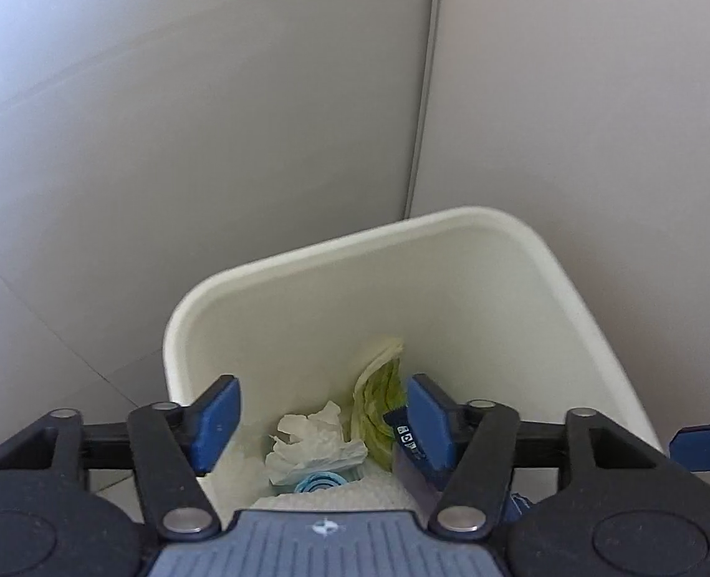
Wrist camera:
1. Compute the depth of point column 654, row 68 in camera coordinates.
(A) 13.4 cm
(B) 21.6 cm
(B)
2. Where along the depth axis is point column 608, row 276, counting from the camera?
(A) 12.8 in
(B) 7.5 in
(A)
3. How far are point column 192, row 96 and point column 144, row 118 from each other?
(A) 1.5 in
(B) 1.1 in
(A)
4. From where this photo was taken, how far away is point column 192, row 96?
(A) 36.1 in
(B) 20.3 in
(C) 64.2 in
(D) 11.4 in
(D)
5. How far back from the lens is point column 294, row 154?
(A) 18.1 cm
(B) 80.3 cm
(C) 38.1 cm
(C)
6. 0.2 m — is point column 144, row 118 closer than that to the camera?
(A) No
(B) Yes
(A)
